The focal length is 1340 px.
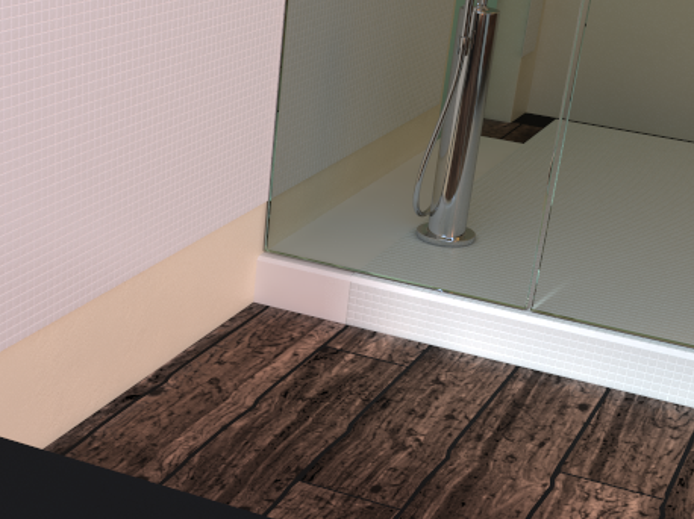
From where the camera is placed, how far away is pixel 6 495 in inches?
35.6

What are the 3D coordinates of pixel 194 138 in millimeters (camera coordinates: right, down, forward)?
(-316, -250, 2785)

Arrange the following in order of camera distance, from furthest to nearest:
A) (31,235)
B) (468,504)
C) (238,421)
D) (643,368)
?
1. (643,368)
2. (238,421)
3. (468,504)
4. (31,235)

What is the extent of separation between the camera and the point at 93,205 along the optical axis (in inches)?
97.2

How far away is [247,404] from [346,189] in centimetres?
62

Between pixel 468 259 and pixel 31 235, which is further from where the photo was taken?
pixel 468 259

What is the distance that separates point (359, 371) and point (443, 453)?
386 mm

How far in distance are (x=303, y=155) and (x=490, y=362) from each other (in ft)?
2.13

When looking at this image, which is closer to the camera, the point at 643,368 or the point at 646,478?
the point at 646,478

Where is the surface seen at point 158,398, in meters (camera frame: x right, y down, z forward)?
(-0.39, 0.29, 2.77)

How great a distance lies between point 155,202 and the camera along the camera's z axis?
8.84 feet

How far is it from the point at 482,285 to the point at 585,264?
9.7 inches

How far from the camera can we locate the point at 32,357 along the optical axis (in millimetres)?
2411

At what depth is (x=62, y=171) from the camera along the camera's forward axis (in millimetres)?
2345

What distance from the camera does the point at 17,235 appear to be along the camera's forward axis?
2.26 meters

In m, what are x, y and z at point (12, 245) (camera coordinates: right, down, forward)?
(-0.56, -0.02, 2.26)

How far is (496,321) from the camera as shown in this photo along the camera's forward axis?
3072 mm

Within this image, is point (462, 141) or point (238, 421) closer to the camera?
point (238, 421)

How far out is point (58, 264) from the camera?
2405 millimetres

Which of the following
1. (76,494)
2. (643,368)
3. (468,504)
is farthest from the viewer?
(643,368)

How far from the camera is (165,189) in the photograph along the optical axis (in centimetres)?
272

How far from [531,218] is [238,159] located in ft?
2.18

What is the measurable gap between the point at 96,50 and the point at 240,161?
0.71 metres
